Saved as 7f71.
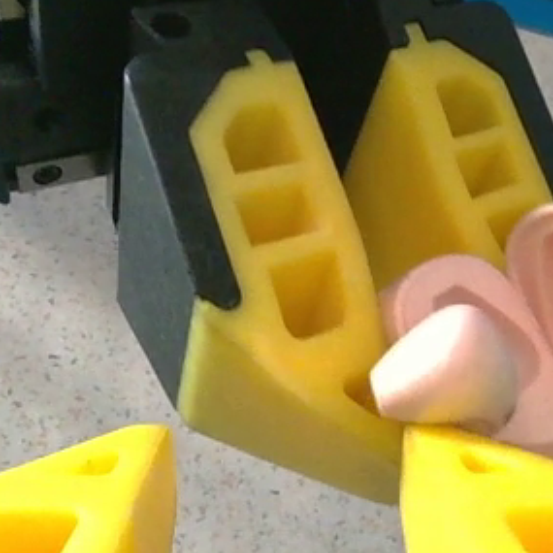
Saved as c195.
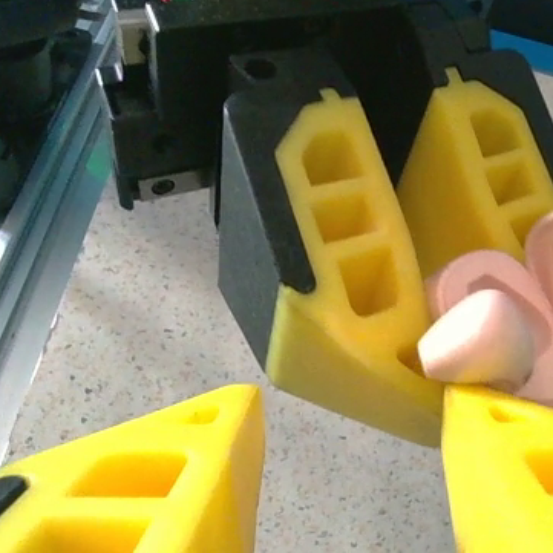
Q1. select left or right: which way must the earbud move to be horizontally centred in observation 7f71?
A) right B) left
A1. B) left

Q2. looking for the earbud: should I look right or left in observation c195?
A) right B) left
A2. A) right

